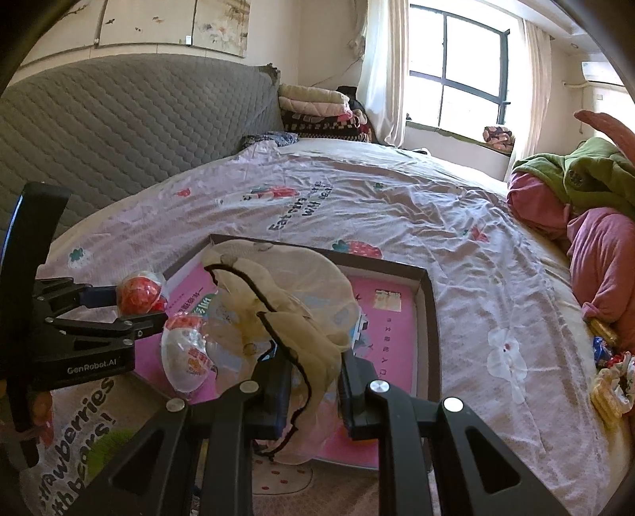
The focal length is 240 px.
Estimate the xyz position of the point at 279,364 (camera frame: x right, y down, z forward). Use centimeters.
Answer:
(-1.4, 3.3, 8.7)

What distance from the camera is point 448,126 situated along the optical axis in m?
2.38

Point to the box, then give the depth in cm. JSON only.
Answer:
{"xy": [431, 302], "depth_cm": 23.2}

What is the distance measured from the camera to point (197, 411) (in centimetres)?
6.5

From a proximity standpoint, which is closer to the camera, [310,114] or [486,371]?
[486,371]

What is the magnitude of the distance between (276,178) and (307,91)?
134.3cm

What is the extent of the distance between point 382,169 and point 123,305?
2.434 feet

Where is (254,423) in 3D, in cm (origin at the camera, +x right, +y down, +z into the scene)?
(-1.8, 4.4, 6.2)

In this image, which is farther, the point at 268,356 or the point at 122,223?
the point at 122,223

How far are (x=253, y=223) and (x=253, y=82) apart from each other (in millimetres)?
1331

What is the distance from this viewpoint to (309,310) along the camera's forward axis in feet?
0.31

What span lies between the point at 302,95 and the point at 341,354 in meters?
1.90

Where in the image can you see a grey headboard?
[119,131]

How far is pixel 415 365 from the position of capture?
20.0cm

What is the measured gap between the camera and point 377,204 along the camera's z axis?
0.50 metres

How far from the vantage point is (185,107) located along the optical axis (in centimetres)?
72.2

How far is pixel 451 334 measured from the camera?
0.765ft

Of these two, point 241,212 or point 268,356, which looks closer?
point 268,356

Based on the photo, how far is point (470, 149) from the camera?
2.00 metres
